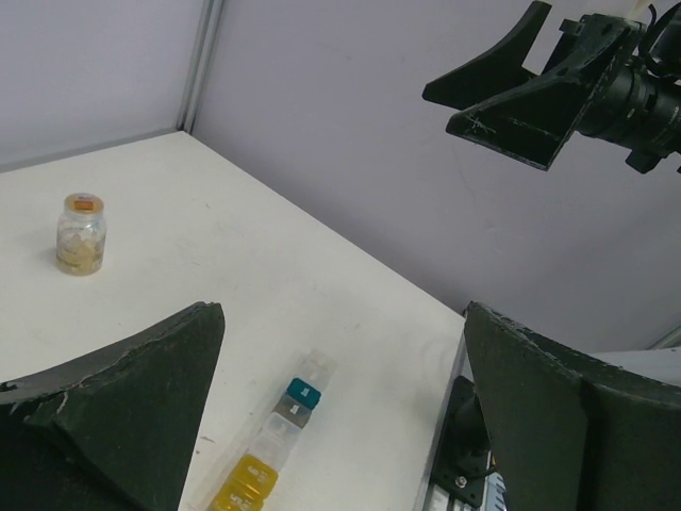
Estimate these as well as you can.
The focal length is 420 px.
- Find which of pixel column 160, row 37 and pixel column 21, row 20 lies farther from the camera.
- I'd go with pixel column 160, row 37.
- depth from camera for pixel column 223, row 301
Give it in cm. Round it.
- About 58 centimetres from the camera.
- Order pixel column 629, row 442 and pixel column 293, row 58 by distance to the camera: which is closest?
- I'd say pixel column 629, row 442.
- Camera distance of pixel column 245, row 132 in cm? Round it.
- Pixel column 245, row 132 sits about 88 centimetres away.
